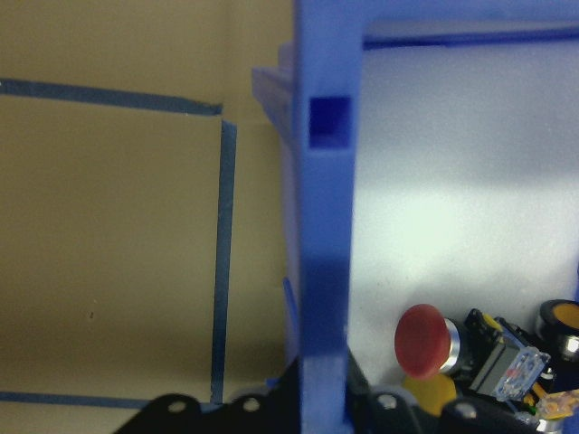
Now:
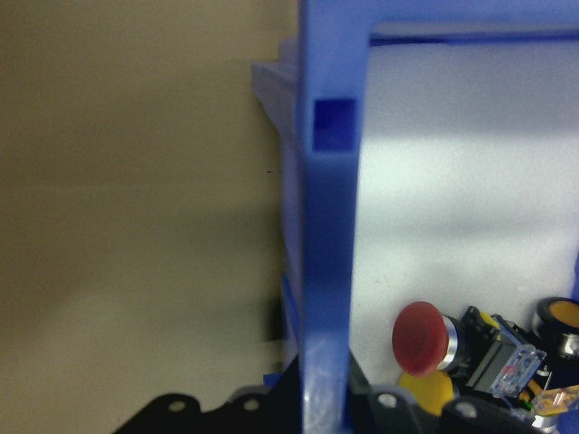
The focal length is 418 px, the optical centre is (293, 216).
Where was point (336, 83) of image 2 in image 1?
moved
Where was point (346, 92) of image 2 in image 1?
moved
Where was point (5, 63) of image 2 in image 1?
out of view
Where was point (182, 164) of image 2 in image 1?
out of view
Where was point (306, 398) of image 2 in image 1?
moved
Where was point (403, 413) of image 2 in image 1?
on the gripper
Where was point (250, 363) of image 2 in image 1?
out of view
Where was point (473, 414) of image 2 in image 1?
on the gripper
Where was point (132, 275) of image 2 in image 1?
out of view
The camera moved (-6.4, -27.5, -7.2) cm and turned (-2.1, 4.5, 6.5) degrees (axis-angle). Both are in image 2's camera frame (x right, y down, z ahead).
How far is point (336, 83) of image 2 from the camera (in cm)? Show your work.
Same point in image 1: it moved, so can't triangulate
Depth by eye ≈ 8.3 cm
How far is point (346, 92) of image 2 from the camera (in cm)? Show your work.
Same point in image 1: it moved, so can't triangulate
Depth by eye ≈ 8.4 cm
